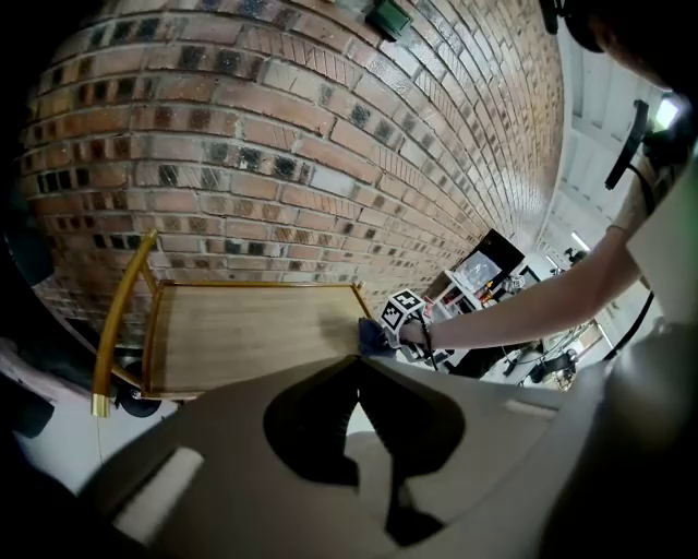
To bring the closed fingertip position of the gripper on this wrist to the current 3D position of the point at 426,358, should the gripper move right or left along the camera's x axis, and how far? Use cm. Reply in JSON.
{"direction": "right", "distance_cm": 15.6}

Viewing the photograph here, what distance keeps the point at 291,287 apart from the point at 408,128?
1.905ft

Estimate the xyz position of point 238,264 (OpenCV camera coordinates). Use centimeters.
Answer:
(-34.8, -3.9, 44.4)

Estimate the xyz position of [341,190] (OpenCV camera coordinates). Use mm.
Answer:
(-29, -238, 419)

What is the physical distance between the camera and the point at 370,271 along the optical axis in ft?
2.547

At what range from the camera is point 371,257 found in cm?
69.7

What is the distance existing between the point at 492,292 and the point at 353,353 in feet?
3.979

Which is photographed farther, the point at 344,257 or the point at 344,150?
the point at 344,257

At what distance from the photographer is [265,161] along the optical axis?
28.6 cm

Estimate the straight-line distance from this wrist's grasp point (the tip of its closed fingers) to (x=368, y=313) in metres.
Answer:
0.482

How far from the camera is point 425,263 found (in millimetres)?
977

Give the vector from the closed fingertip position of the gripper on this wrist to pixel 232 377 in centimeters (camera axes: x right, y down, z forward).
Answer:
(-25.6, 15.4, 15.7)

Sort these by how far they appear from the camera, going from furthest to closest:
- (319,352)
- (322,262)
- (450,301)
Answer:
(450,301), (322,262), (319,352)

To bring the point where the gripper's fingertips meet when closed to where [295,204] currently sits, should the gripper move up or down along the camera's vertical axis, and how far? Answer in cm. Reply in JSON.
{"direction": "up", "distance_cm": 24.3}

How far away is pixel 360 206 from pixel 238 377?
54.5 centimetres

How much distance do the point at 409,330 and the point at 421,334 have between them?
0.099 ft

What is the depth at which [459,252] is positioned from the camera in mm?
1099

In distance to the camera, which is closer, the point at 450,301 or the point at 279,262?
the point at 279,262

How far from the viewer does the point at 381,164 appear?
1.314 feet

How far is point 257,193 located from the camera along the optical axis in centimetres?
33.2

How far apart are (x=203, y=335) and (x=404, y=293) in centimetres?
48.1

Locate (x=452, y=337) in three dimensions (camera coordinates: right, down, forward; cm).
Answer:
(20.0, 12.1, 29.1)

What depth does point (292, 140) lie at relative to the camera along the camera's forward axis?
278 millimetres

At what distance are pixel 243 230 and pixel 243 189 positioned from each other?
0.113 metres

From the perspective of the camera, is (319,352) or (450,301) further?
(450,301)

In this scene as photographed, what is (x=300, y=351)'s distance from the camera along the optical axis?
1.264ft

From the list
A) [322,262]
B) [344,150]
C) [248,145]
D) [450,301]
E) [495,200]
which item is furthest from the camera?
[450,301]
